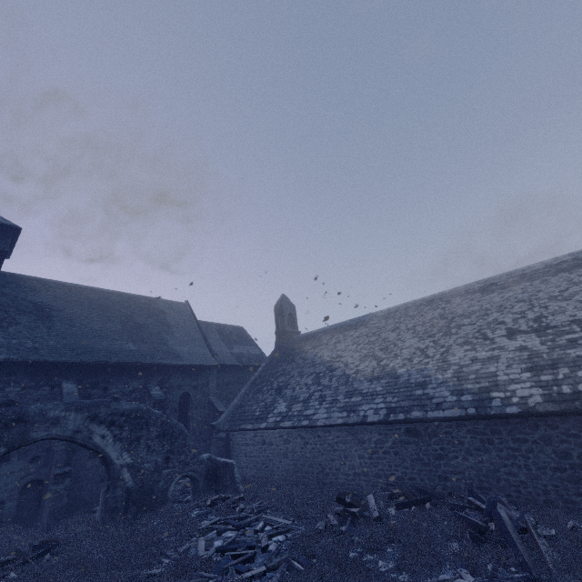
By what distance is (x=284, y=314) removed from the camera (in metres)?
24.8

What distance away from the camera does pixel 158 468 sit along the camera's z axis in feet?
41.9

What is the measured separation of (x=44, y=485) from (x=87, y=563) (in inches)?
313

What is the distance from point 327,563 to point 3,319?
732 inches

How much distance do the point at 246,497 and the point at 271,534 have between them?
4.12 metres

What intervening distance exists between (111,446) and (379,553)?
10.6 meters

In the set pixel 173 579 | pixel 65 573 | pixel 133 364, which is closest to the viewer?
pixel 173 579

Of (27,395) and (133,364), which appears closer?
(27,395)

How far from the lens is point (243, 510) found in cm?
1131

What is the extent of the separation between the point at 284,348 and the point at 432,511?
50.6 ft

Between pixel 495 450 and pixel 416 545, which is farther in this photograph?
pixel 495 450

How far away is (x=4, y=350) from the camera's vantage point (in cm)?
1378

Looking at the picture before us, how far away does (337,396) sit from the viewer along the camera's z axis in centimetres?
1454

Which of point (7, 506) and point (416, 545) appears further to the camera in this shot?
point (7, 506)

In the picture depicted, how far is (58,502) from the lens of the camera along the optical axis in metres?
12.4

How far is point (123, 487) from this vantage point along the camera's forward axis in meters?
11.7

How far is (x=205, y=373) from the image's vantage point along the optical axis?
21.0 metres

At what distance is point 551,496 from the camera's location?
8203mm

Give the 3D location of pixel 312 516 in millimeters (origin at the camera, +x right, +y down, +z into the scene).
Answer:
(725, 7669, 9875)

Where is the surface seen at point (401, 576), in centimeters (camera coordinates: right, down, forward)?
(224, 579, 591)

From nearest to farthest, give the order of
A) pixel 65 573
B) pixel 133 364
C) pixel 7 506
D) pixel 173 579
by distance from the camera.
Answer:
pixel 173 579 → pixel 65 573 → pixel 7 506 → pixel 133 364

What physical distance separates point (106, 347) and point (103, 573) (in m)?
12.3

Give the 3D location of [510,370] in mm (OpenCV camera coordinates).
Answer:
(7753, 2809, 10273)
